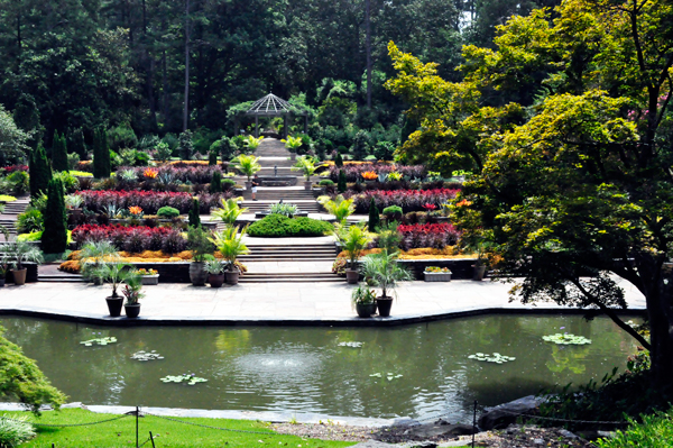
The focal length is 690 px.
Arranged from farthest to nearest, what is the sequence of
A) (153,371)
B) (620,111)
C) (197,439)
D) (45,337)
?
(45,337) → (153,371) → (620,111) → (197,439)

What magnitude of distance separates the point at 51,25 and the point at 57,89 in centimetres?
595

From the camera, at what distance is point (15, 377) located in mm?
8344

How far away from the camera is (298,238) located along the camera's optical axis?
86.7 ft

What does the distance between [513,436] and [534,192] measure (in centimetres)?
388

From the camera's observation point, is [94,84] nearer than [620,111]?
No

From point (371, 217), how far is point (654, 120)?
51.6 feet

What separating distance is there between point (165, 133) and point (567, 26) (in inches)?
2102

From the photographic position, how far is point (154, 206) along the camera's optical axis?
1233 inches

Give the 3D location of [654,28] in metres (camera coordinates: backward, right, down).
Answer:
(-10.58, 4.91, -3.01)

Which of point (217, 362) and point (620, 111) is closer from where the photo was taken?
point (620, 111)

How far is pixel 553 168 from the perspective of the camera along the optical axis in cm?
1106

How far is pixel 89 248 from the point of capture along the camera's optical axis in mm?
20594

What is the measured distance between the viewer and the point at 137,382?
12.6 m

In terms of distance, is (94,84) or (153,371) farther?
(94,84)

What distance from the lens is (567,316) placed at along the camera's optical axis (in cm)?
1791

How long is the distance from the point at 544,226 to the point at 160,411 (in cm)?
644

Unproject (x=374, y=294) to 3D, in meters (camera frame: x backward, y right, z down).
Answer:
(-16.89, 0.93, 1.74)

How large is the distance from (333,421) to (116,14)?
61739 mm

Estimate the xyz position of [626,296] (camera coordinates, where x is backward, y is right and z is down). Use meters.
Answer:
(-19.17, 8.11, 2.04)

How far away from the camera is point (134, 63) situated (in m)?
61.1

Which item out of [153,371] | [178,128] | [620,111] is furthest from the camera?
[178,128]

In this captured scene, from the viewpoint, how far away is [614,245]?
31.0 feet
